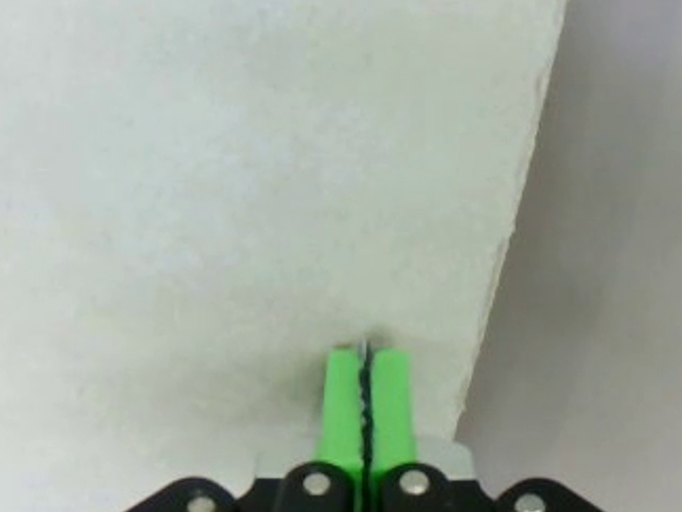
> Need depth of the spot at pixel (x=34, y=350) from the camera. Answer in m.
0.138 metres
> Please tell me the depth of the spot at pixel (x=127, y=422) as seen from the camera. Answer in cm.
14.6 centimetres
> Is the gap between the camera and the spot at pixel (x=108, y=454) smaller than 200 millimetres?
yep
